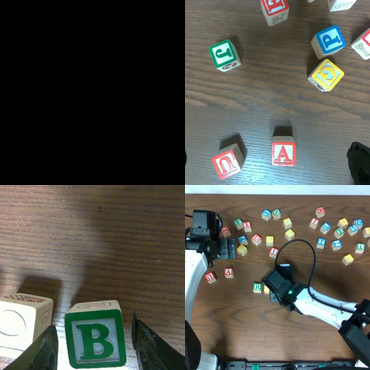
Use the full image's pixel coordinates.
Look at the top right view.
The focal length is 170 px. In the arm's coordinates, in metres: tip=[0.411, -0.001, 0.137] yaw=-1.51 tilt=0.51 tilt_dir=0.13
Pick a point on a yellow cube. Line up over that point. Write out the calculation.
Yellow cube: at (326, 75)
Going straight down, the gripper lands at: (268, 121)
Offset right in the picture ≈ 0.072 m
Offset up in the picture ≈ 0.062 m
Picture right, in the arm's axes = (cos(yaw), sin(yaw)) = (cos(-1.51), sin(-1.51)) = (0.061, -0.998)
Picture up, in the arm's axes = (-sin(yaw), cos(yaw)) = (0.998, 0.061)
Move = offset right × picture right + offset up × picture up = 0.072 × (0.061, -0.998) + 0.062 × (0.998, 0.061) = (0.066, -0.068) m
Goal = tip + move = (0.411, -0.001) + (0.066, -0.068) = (0.477, -0.069) m
Length of the move = √(0.066² + (-0.068)²) = 0.095 m
Lined up before the move (within 0.02 m)? 0.095 ≥ 0.02, so no
